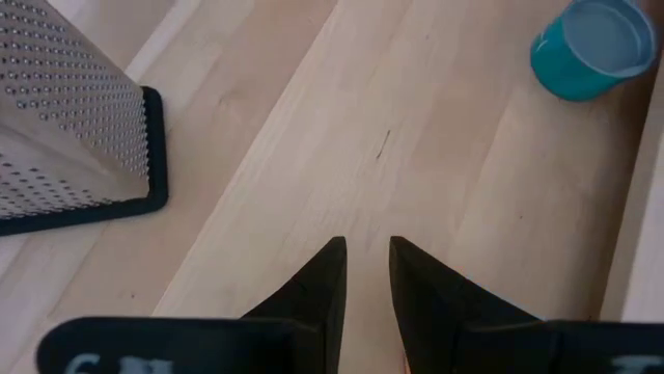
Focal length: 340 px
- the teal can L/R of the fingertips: right
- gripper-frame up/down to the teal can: up: 7 cm
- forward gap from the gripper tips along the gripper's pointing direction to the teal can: 14 cm
